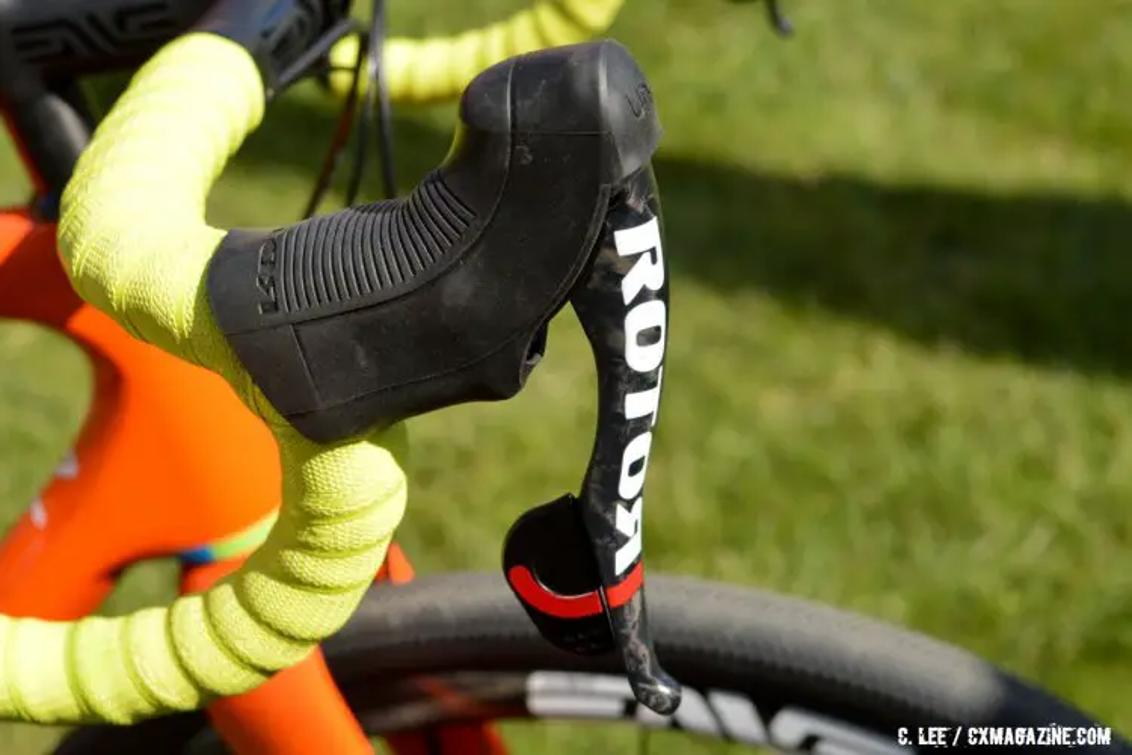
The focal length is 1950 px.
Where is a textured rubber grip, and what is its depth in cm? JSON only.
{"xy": [444, 252], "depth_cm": 45.8}
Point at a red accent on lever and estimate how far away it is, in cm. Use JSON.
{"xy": [572, 601], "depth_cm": 51.3}
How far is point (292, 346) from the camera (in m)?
0.469
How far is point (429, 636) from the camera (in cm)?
67.5
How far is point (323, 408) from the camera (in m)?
0.477
